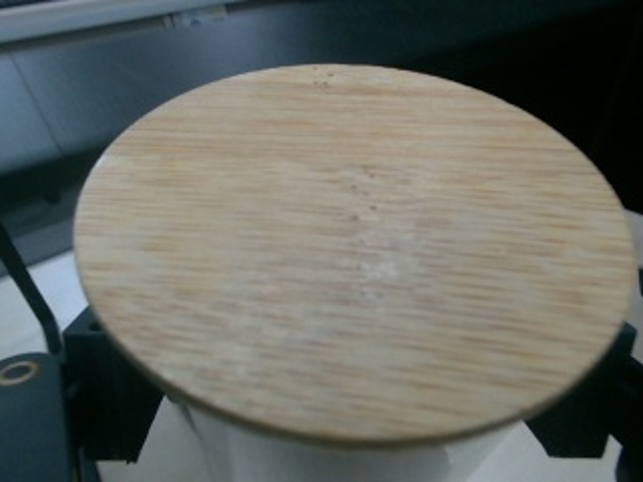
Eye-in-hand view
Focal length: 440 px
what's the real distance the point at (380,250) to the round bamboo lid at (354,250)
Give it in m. 0.004 meters
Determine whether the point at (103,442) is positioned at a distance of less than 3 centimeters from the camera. no
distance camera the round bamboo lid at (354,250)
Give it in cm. 7.0 centimeters
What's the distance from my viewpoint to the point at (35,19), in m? 1.256 meters
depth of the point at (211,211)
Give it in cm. 7.4 centimeters
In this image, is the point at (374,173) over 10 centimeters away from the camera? no
